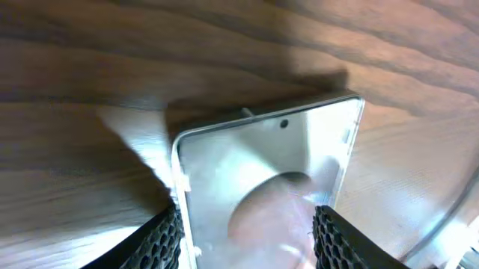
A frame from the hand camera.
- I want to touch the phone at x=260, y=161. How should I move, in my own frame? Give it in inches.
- right: 0.3 inches, then up: 1.0 inches, then forward: 0.2 inches
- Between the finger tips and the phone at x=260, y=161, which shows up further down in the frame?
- the finger tips
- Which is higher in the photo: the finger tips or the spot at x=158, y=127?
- the spot at x=158, y=127
